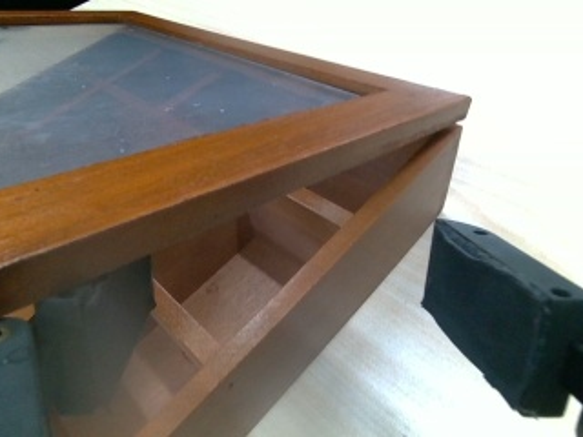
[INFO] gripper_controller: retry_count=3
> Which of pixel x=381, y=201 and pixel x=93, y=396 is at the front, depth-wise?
pixel x=93, y=396
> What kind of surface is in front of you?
It is a pale, light-coloured surface with a faint wood grain.
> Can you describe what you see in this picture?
A brown wooden box with compartments and a clear-paned lid is partly open on a pale surface, with dark gripper fingers at the edges of the view.
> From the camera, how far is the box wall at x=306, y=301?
0.129m
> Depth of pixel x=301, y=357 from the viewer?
0.151m
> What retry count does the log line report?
3 retries
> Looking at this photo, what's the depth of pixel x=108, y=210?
0.070m
